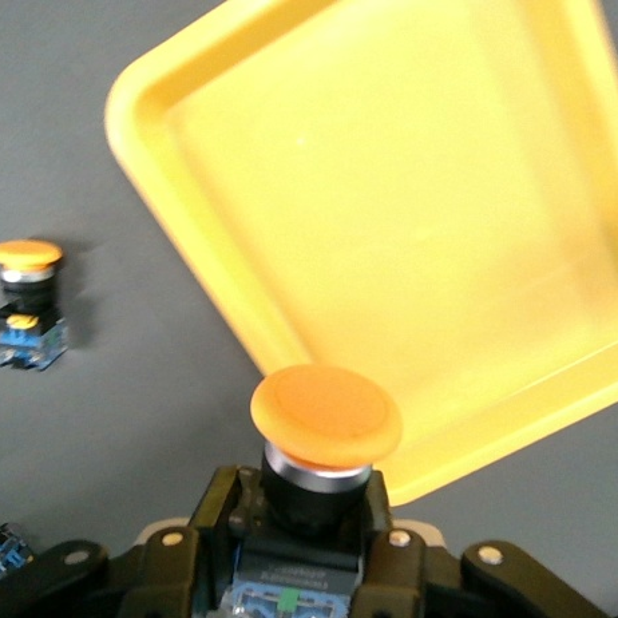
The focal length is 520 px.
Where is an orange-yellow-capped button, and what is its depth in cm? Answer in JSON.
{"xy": [325, 415], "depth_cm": 13.2}
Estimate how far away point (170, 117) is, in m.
0.307
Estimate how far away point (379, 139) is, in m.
0.317
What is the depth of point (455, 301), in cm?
35.7
